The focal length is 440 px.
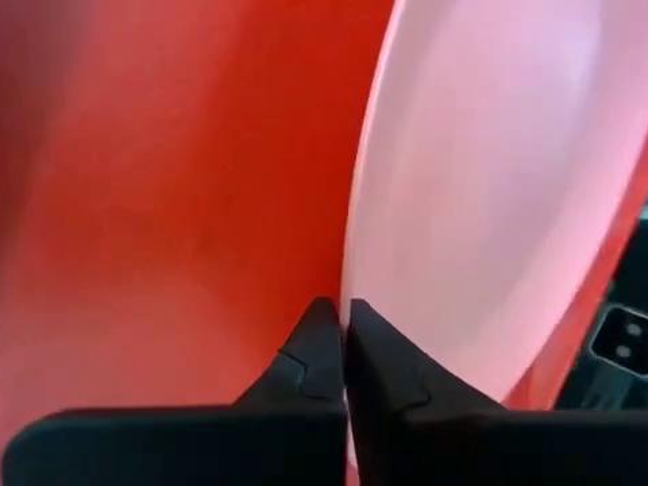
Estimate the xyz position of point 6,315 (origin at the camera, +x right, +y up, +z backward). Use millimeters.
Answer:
(-70, -16, -92)

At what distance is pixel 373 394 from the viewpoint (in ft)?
0.24

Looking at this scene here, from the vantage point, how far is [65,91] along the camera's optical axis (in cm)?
8.7

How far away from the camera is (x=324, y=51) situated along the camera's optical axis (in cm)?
12.2

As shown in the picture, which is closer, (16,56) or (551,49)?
(16,56)

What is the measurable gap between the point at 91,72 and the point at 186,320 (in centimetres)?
6.6

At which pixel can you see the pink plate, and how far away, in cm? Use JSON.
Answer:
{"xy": [521, 176], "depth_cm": 18.7}

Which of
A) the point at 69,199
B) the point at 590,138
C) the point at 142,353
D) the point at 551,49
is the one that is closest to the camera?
the point at 69,199

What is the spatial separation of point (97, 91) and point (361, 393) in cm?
8.2

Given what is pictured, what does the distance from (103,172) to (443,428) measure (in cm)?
8.7

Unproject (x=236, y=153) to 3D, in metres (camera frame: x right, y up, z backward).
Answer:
(-0.023, 0.024, -0.115)

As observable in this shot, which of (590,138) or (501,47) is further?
(590,138)

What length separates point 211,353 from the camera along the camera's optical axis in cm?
12.7

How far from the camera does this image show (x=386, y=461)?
68 millimetres

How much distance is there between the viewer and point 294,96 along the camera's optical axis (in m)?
0.12

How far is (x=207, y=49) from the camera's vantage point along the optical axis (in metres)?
0.10

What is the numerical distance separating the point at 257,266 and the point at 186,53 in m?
0.06

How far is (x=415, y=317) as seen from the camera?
167 millimetres
